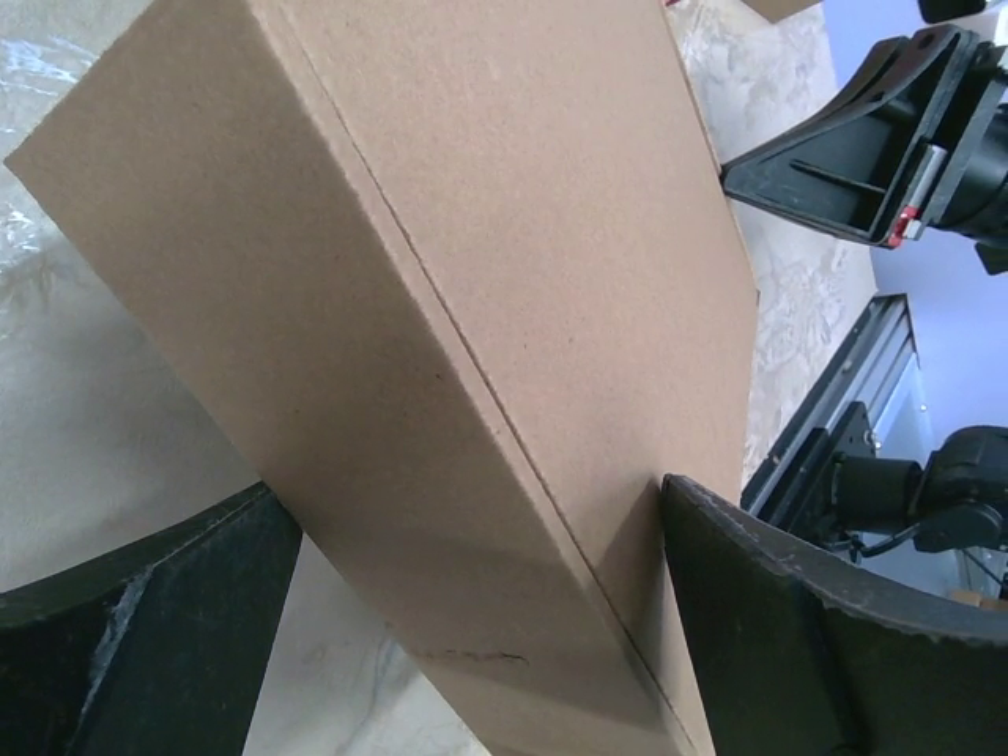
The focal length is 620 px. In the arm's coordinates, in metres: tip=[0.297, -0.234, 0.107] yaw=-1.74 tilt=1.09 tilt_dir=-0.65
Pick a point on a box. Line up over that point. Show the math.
Box: pixel (421, 237)
Going straight down, the gripper lands at: (480, 484)
Offset right in the image ~ -0.046 m
Offset up in the image ~ 0.042 m
Image right, in the arm's axes = (cos(yaw), sin(yaw)) = (cos(-1.74), sin(-1.74)) = (-0.168, -0.986)
Image up, in the arm's axes = (-sin(yaw), cos(yaw)) = (0.986, -0.168)
Move = offset right * image right + offset up * image up = -0.046 * (-0.168, -0.986) + 0.042 * (0.986, -0.168) = (0.049, 0.038) m
Goal = tip + move = (0.297, -0.234) + (0.049, 0.038) = (0.346, -0.196) m
Distance to move = sqrt(0.049**2 + 0.038**2) = 0.062 m
Lined up before moving (within 0.02 m)? 0.062 >= 0.02, so no
